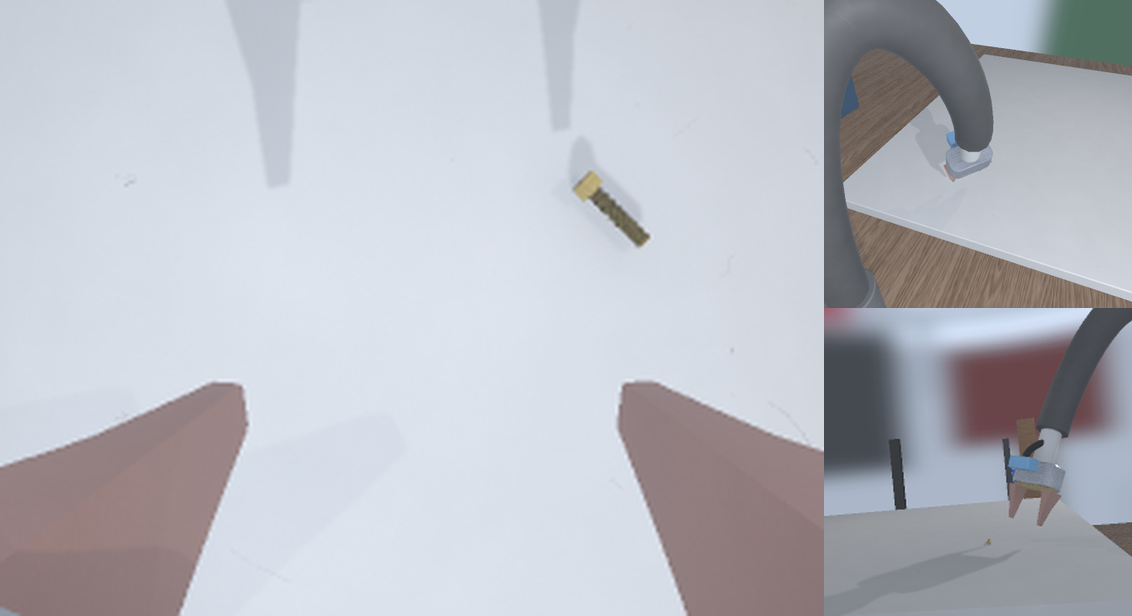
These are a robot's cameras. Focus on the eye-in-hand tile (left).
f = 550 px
depth from camera for the bolt at (610, 209)
(in cm) 14.1 centimetres
Camera-to-spot at (667, 144) range? (in cm) 15.1 centimetres
Is the spot at (48, 144) less than 7 centimetres from the camera? No
How far from the spot at (667, 144) is the bolt at (610, 209)? (in cm) 3.5 centimetres
If I'm looking through this camera, how far away is the spot at (667, 163)? (in cm) 15.1 centimetres
